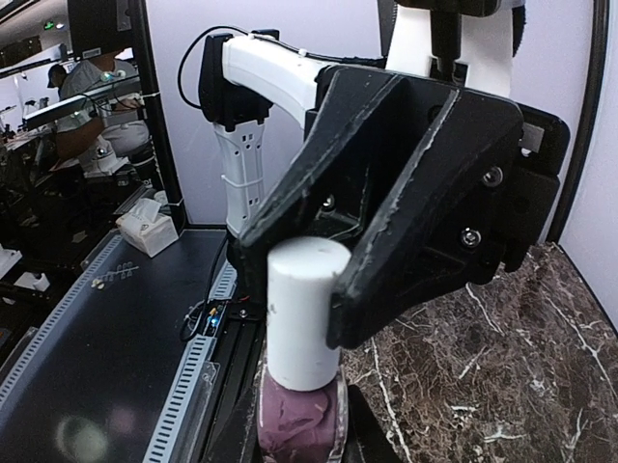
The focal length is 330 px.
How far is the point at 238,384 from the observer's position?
46.2cm

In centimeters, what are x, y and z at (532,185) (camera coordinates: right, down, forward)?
(8.1, -1.6, 9.5)

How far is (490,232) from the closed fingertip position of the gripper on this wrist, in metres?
0.086

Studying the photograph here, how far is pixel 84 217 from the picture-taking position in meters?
2.508

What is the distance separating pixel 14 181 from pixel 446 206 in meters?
3.678

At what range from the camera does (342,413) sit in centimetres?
7.0

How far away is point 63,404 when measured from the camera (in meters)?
0.407

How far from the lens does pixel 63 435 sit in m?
0.360

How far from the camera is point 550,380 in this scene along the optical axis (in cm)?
39.7

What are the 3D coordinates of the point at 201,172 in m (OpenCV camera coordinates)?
(-0.238, -0.145, 0.769)

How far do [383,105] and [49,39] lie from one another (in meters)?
4.931

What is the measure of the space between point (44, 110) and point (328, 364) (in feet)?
2.907

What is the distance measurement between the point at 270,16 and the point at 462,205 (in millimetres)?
629

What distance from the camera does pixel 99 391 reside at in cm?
44.0

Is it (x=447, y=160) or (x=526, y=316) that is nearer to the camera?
(x=447, y=160)

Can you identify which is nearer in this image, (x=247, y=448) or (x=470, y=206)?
(x=247, y=448)

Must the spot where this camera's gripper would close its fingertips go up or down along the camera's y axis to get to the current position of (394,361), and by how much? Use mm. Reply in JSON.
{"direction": "down", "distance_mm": 152}

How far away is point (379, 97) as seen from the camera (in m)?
0.086

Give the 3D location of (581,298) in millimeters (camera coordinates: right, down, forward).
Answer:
(610, 144, 525)

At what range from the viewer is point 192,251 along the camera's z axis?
75.3 centimetres

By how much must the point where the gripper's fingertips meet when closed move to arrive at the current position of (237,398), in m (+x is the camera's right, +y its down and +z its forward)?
(-0.093, 0.195, 0.349)

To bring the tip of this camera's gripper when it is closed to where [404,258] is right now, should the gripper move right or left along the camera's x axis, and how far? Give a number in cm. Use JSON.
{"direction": "right", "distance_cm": 1.9}

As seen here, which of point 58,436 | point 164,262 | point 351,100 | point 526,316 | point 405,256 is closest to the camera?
point 405,256

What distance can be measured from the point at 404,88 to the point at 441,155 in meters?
0.037

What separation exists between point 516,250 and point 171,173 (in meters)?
0.780

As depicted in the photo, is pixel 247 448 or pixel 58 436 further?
pixel 58 436

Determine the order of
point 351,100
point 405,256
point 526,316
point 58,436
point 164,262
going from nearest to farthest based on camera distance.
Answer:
point 405,256
point 351,100
point 58,436
point 526,316
point 164,262
